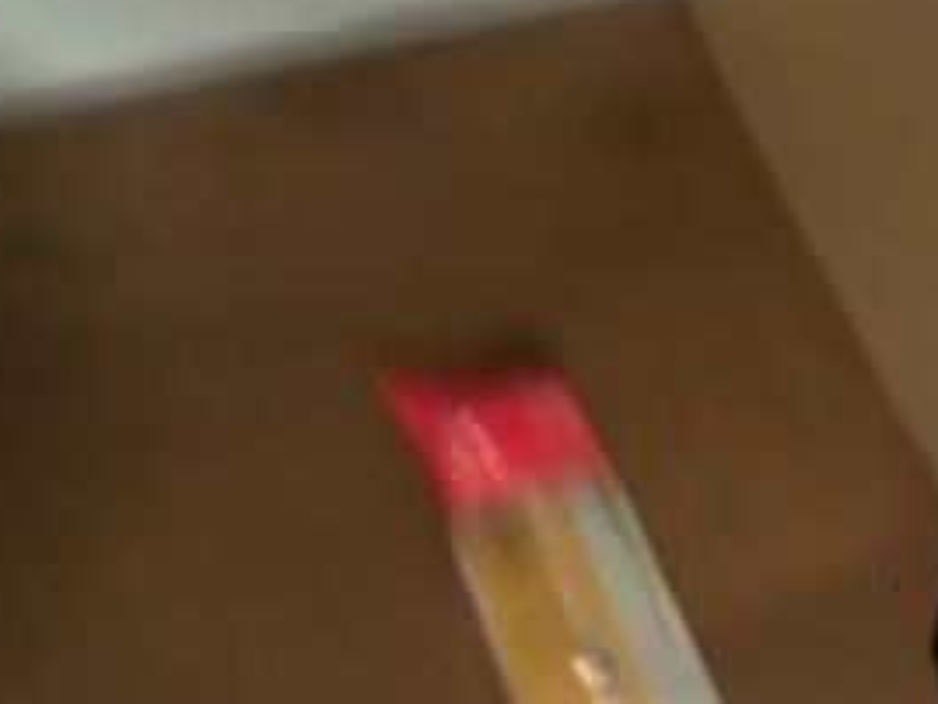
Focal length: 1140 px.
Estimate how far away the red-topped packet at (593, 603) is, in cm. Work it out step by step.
Actual size ≈ 7.8 cm
Opposite edges: (491, 645), (663, 576)
Apparent size = √((663 - 491)² + (645 - 576)²) = 185 px
Distance = focal length · actual size / apparent size = 1140 · 7.8 / 185 = 48.1 cm
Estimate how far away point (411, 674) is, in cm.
48.2
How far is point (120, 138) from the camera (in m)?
0.574
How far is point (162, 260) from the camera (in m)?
0.549
